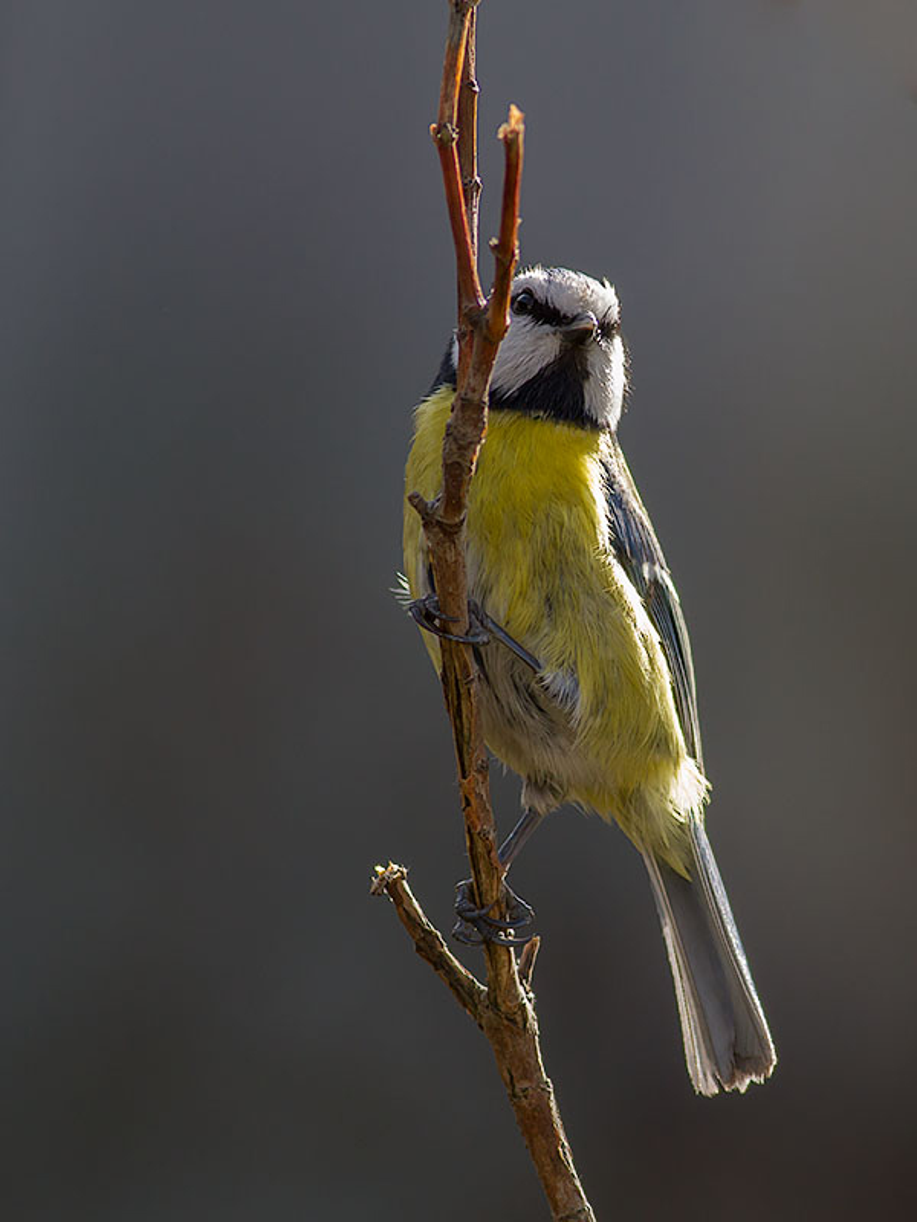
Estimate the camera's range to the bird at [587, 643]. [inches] 9.1 in.
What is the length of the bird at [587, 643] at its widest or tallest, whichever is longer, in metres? 0.110 m.
